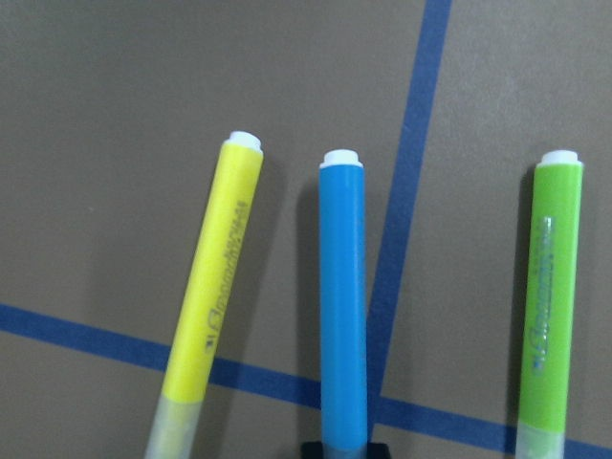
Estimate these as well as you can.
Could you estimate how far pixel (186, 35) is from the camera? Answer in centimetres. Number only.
19.0
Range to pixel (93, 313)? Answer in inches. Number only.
7.1
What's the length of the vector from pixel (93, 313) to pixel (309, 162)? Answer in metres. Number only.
0.108
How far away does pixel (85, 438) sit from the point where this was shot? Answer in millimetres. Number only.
177
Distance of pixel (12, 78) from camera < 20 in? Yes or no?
yes
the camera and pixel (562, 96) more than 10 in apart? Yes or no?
no
